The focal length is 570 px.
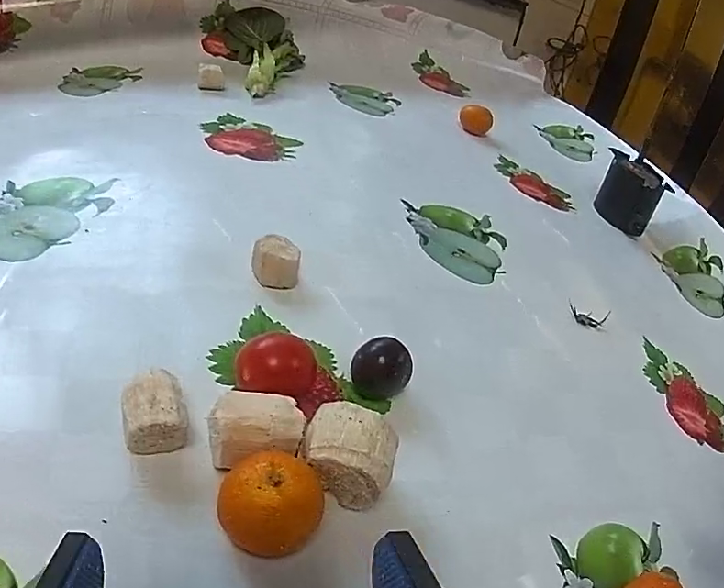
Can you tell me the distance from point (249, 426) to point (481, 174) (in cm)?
37.6

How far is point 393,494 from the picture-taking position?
8.44 inches

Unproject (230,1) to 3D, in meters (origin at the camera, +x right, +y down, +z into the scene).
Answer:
(-0.130, -0.346, 0.585)

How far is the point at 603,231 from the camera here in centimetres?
49.3

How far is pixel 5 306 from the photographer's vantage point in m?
0.233

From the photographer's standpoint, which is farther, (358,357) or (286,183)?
(286,183)

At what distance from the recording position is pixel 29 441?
0.601 feet

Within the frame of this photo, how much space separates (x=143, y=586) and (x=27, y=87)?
0.486 m

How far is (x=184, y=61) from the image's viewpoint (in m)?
0.562

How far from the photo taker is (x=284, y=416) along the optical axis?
0.195 m

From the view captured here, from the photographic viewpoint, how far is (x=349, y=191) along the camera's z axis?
1.300ft

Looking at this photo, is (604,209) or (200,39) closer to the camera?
(604,209)

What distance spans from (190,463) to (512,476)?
14.1cm

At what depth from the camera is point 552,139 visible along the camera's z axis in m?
0.661

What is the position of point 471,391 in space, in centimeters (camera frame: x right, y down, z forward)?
(5.5, 4.6, 27.3)

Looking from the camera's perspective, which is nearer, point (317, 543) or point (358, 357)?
point (317, 543)

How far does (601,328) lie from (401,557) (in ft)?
0.984

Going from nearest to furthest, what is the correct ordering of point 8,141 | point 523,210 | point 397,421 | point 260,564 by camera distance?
point 260,564, point 397,421, point 8,141, point 523,210

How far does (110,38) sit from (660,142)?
4.440 ft

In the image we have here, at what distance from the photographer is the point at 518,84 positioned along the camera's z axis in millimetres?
781

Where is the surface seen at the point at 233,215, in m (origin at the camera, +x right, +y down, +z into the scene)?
(-0.076, -0.049, 0.337)

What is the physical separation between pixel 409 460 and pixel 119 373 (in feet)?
0.422

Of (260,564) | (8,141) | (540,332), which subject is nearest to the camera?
(260,564)
